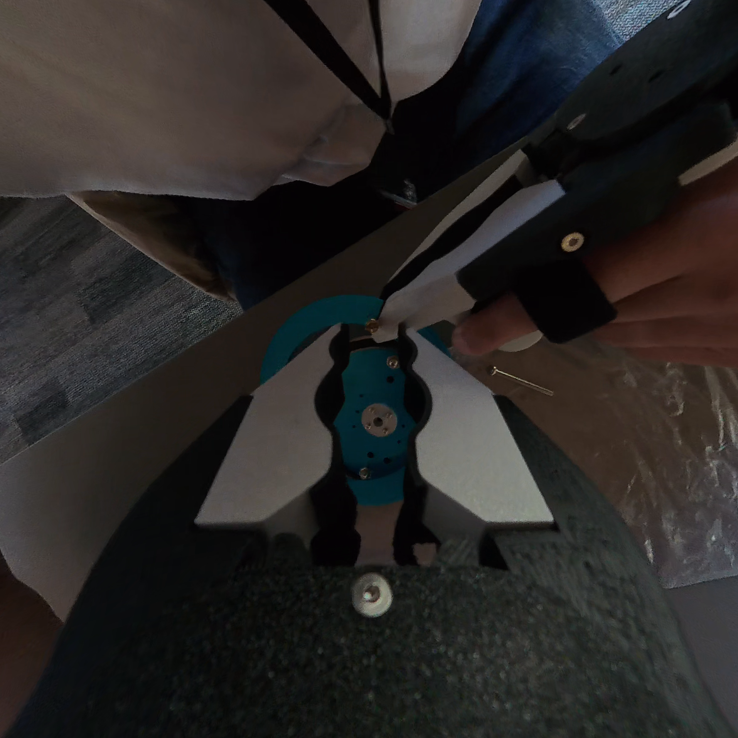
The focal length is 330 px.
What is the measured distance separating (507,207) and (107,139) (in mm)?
216

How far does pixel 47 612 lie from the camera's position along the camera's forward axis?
15.9 cm

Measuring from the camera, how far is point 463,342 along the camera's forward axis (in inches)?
5.67

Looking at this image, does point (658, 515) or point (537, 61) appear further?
point (537, 61)

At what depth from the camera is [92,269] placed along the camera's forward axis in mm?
1192

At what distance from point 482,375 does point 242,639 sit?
17.8cm

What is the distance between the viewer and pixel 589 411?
0.187 metres

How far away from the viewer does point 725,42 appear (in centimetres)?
7.4

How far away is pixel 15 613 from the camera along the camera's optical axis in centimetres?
13.3

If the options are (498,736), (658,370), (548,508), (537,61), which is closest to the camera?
(498,736)

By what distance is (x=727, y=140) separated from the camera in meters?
0.072

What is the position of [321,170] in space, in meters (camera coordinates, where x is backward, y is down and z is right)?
(-0.324, -0.193, -0.046)

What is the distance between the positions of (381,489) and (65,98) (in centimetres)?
24.7

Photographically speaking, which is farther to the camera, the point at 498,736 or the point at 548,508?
the point at 548,508

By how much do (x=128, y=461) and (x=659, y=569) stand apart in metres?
0.360

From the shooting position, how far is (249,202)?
380mm

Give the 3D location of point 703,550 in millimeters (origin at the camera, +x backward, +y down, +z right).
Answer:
(-180, 99, 184)

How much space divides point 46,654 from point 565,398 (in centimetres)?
25.4

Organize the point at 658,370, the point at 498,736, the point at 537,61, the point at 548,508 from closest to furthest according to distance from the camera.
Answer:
1. the point at 498,736
2. the point at 548,508
3. the point at 658,370
4. the point at 537,61

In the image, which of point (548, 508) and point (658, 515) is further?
point (658, 515)

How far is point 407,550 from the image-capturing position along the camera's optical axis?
21.9 centimetres

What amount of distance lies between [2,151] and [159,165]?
7.2cm

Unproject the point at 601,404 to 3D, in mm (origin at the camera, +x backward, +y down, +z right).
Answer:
(-185, 20, 132)
